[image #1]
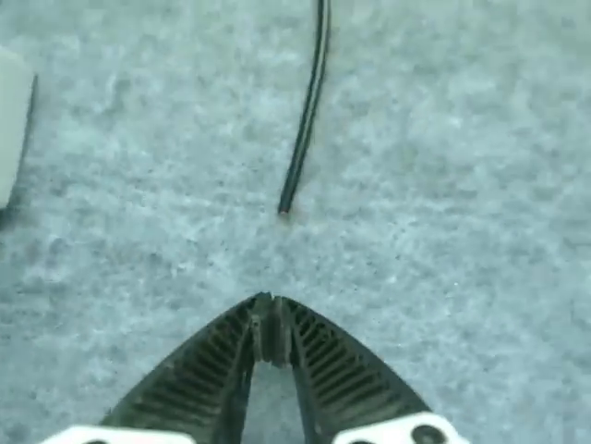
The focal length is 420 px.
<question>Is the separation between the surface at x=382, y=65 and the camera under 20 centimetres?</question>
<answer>yes</answer>
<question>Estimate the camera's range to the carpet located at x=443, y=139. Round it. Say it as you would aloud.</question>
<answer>thirteen centimetres</answer>
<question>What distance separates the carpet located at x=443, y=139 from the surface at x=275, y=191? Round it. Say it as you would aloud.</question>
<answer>six centimetres</answer>
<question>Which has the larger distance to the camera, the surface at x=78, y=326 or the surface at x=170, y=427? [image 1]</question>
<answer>the surface at x=78, y=326</answer>
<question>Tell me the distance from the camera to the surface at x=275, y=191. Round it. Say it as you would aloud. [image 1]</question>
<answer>fourteen centimetres</answer>
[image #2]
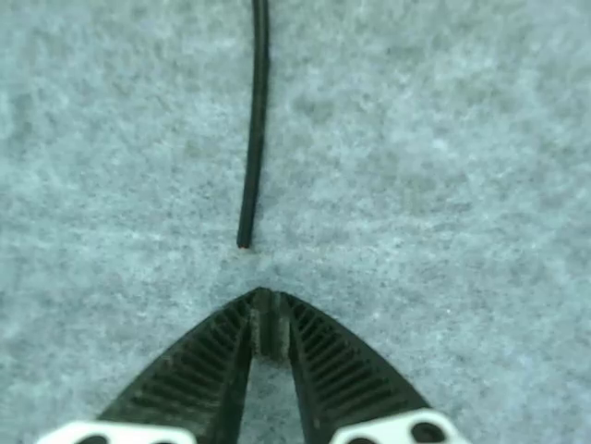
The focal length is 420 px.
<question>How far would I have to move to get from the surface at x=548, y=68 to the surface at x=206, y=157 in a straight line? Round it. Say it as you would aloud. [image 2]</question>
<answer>eleven centimetres</answer>
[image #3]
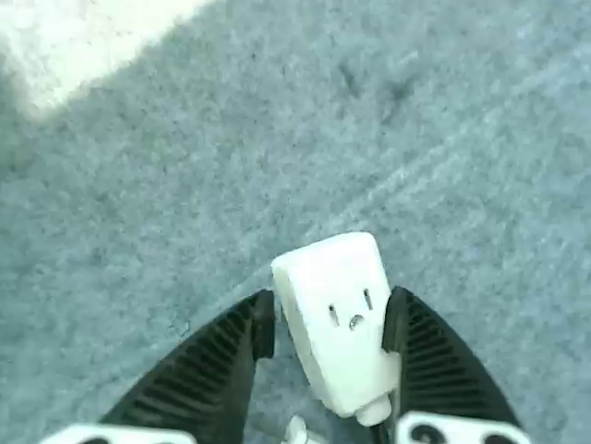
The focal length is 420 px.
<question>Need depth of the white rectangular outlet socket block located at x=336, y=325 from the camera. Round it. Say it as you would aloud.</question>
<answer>thirteen centimetres</answer>
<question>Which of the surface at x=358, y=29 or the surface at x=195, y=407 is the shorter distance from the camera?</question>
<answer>the surface at x=195, y=407</answer>
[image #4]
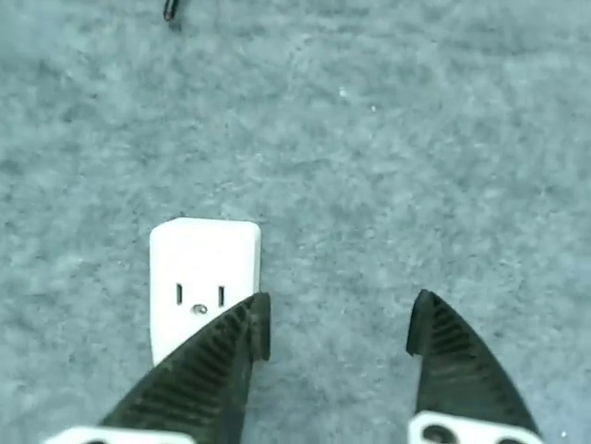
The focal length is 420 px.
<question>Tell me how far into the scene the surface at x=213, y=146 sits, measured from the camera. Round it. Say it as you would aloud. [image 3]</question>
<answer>fourteen centimetres</answer>
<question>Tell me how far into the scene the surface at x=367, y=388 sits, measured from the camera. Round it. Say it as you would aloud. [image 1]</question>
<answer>nine centimetres</answer>
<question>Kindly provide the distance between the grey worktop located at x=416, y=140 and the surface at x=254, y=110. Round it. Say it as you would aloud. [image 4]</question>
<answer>five centimetres</answer>
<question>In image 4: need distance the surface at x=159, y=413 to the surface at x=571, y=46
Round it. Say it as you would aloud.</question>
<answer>fifteen centimetres</answer>
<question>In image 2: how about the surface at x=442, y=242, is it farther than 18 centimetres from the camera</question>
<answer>no</answer>
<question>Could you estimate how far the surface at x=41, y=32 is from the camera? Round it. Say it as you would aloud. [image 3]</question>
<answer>fourteen centimetres</answer>
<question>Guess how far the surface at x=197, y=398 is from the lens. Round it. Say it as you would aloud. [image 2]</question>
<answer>nine centimetres</answer>
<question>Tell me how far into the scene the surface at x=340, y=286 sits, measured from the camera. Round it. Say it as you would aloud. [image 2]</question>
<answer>fourteen centimetres</answer>
